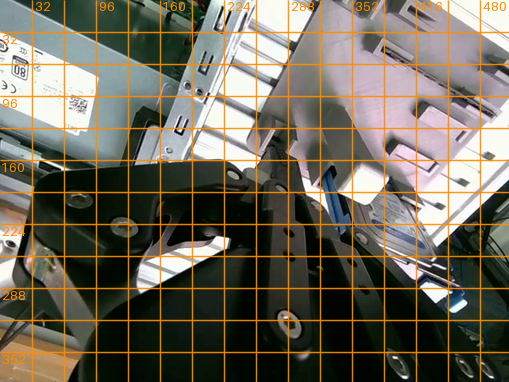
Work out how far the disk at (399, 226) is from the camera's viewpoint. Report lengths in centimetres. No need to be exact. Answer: 29 centimeters
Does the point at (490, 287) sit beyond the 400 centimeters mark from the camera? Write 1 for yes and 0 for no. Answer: 0
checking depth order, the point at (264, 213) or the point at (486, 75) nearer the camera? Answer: the point at (264, 213)
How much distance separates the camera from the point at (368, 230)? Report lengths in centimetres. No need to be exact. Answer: 26 centimeters
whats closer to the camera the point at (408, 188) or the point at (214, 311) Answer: the point at (214, 311)
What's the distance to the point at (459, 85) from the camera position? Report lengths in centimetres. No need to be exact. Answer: 32 centimeters
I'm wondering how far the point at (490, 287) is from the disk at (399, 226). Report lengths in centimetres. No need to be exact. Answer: 172 centimeters
